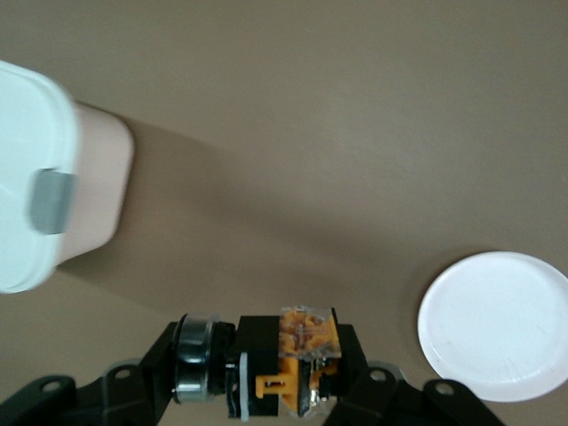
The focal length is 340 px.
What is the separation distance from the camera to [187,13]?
0.447m

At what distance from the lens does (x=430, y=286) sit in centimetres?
41.7

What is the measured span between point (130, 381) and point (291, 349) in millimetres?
55

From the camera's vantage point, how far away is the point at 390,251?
43.4 centimetres

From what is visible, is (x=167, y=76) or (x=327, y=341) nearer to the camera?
(x=327, y=341)

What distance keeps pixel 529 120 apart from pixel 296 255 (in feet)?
1.042

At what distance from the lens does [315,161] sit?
1.441 ft

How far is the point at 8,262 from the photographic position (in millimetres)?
352

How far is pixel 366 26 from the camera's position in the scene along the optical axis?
0.412m

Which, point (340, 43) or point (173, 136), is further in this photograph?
point (173, 136)

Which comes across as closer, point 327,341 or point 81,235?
point 327,341

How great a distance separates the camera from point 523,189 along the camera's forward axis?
0.399 meters

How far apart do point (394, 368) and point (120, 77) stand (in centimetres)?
53.3

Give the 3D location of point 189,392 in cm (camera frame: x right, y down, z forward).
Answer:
(-3.6, 6.7, 12.8)

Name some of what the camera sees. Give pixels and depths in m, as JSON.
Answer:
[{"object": "box", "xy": [27, 177], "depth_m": 0.336}, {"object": "orange switch", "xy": [288, 359], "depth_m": 0.124}, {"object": "pink plate", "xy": [497, 329], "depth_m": 0.418}]

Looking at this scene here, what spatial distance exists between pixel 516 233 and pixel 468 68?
0.203 metres

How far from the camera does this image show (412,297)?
0.435 m

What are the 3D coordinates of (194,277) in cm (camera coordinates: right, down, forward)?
(-12.9, 8.9, 48.5)
